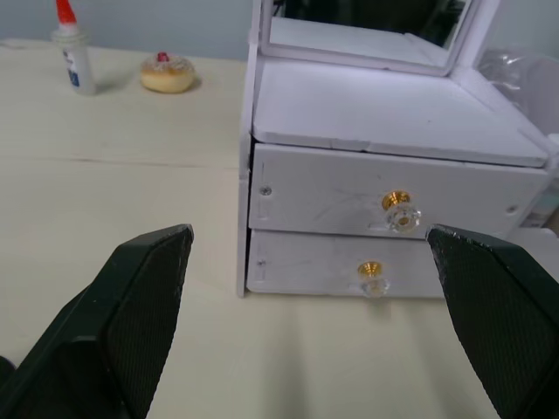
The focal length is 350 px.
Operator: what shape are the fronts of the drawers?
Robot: they're wide, flat rectangles.
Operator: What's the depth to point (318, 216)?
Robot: approx. 19 centimetres
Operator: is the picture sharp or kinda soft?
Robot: a bit soft and grainy
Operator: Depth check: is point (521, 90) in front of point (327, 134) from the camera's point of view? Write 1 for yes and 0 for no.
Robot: 0
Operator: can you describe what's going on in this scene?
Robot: a small white cabinet with two closed drawers sits on a pale tabletop, with a dark glossy panel above the drawers. a bottle with a red tip and a donut-like item are further back on the left. two dark gripper fingers reach in from the bottom corners.
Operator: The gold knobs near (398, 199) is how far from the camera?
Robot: approx. 18 centimetres
